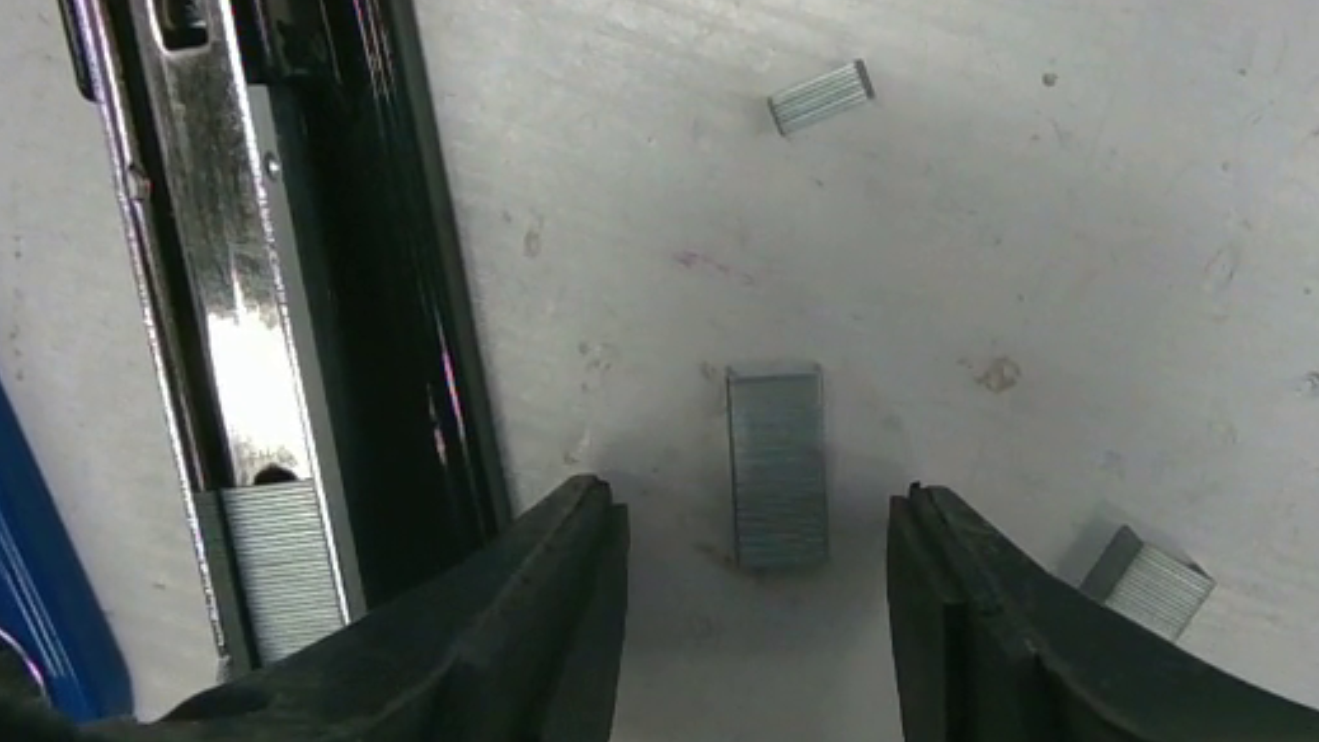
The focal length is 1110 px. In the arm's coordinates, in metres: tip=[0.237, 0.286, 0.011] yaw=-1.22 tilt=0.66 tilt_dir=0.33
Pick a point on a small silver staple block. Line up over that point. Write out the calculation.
Small silver staple block: at (834, 92)
Going straight down, the gripper lands at: (755, 493)
Gap right in the image ≈ 0.011 m
Gap up in the image ≈ 0.053 m
Image right, in the arm's axes = (cos(yaw), sin(yaw)) = (cos(-1.22), sin(-1.22)) = (0.344, -0.939)
Image up, in the arm's axes = (-sin(yaw), cos(yaw)) = (0.939, 0.344)
Move = gap right × image right + gap up × image up = 0.011 × (0.344, -0.939) + 0.053 × (0.939, 0.344) = (0.054, 0.008) m
Target = tip + move = (0.237, 0.286) + (0.054, 0.008) = (0.291, 0.294) m
Distance to move = √(0.054² + 0.008²) = 0.055 m
Lined up before the move (within 0.02 m)? 0.055 ≥ 0.02, so no
